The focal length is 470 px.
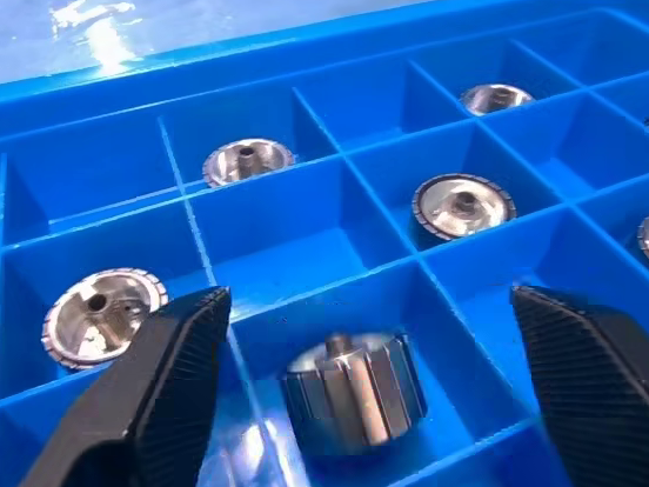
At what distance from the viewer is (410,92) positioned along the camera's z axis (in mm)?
195

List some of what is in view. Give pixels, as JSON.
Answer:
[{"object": "roller", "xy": [355, 389]}]

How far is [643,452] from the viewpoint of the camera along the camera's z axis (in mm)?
63

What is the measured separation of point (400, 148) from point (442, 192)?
0.071 feet

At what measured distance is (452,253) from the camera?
0.455 feet

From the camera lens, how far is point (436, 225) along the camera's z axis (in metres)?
0.157

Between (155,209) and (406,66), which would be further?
(406,66)

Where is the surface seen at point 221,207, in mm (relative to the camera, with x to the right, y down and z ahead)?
(-33, -12, 151)

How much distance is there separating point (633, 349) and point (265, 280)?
0.115 meters

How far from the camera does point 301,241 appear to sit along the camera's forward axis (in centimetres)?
17.4

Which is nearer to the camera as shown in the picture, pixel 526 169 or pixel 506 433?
pixel 506 433

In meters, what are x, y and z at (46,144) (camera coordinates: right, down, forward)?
(-0.093, -0.033, 0.154)

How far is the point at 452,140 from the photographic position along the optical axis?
0.173 metres

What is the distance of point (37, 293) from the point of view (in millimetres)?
141

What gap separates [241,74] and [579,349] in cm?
13.9

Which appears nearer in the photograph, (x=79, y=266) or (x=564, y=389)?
(x=564, y=389)

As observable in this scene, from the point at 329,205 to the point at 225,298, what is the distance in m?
0.081

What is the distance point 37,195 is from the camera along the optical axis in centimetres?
16.3
